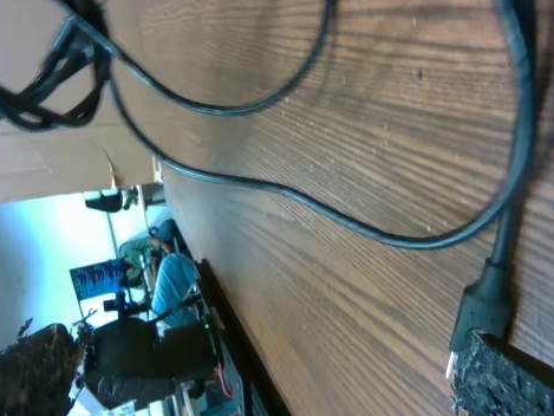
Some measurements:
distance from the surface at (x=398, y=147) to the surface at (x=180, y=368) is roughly 387 millimeters
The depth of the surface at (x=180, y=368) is 441 millimeters.
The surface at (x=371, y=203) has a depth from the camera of 181 millimeters.
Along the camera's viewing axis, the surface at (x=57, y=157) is 836 millimeters out.
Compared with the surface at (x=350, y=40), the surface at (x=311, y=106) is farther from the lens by 43 millimeters.
